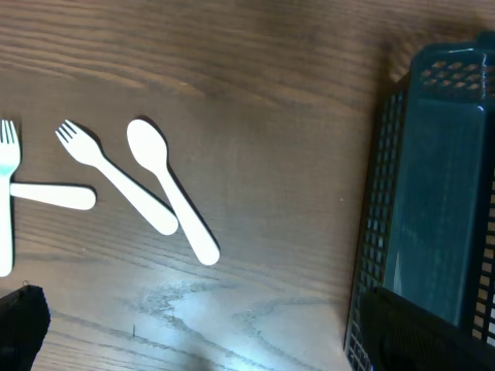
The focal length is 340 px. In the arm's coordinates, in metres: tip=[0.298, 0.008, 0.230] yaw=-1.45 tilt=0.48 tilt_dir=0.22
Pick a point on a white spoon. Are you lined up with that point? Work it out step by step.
White spoon: pixel (149, 147)
Where the gripper would land: (209, 226)
Offset right in the image ≈ -0.060 m
Offset up in the image ≈ 0.078 m
Image right, in the arm's axes = (cos(yaw), sin(yaw)) = (cos(-1.45), sin(-1.45)) = (0.121, -0.993)
Image up, in the arm's axes = (-sin(yaw), cos(yaw)) = (0.993, 0.121)
Move = offset right · image right + offset up · image up = -0.060 · (0.121, -0.993) + 0.078 · (0.993, 0.121) = (0.070, 0.069) m
Goal = tip + move = (0.298, 0.008) + (0.070, 0.069) = (0.368, 0.077) m
Distance to move = √(0.070² + 0.069²) = 0.098 m
Lined up (within 0.02 m)? 0.098 ≥ 0.02, so no
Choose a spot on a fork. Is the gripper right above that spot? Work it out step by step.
Fork: pixel (6, 148)
Where the gripper would land: (209, 226)
Offset right in the image ≈ -0.211 m
Offset up in the image ≈ 0.077 m
Image right, in the arm's axes = (cos(yaw), sin(yaw)) = (cos(-1.45), sin(-1.45)) = (0.121, -0.993)
Image up, in the arm's axes = (-sin(yaw), cos(yaw)) = (0.993, 0.121)
Move = offset right · image right + offset up · image up = -0.211 · (0.121, -0.993) + 0.077 · (0.993, 0.121) = (0.051, 0.219) m
Goal = tip + move = (0.298, 0.008) + (0.051, 0.219) = (0.349, 0.227) m
Distance to move = √(0.051² + 0.219²) = 0.225 m
Lined up (within 0.02 m)? 0.225 ≥ 0.02, so no
